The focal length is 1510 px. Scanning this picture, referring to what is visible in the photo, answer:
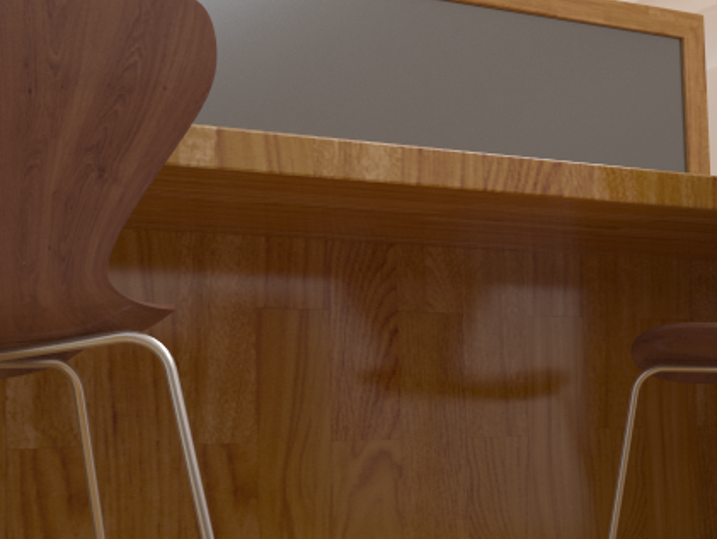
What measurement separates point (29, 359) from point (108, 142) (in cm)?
33

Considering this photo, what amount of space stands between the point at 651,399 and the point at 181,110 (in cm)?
128

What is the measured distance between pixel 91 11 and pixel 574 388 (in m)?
1.25

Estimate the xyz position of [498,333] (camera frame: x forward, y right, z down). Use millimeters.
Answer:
(2414, 224, 102)

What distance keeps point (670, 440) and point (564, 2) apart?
2.54 feet

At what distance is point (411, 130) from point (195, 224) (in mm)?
470

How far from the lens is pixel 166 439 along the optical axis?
2143 millimetres

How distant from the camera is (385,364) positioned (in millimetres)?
2313

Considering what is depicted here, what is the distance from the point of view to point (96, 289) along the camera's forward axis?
4.82 ft

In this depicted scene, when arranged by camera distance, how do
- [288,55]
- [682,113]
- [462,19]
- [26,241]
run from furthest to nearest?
[682,113]
[462,19]
[288,55]
[26,241]

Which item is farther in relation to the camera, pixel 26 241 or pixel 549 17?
pixel 549 17

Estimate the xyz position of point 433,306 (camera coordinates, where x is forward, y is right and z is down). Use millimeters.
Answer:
(2365, 117, 57)

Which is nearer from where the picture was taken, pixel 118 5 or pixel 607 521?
pixel 118 5

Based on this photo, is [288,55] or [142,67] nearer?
[142,67]

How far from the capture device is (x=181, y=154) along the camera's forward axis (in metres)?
1.72

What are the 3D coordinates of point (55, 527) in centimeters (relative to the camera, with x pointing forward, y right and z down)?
(206, -40, 34)

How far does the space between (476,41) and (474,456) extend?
0.69 metres

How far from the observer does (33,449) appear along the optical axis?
6.76 ft

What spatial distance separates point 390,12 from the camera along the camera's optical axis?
2.45 m

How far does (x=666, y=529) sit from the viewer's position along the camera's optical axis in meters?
2.52

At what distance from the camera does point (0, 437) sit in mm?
2042

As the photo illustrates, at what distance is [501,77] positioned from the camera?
253cm

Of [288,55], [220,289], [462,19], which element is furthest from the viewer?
[462,19]
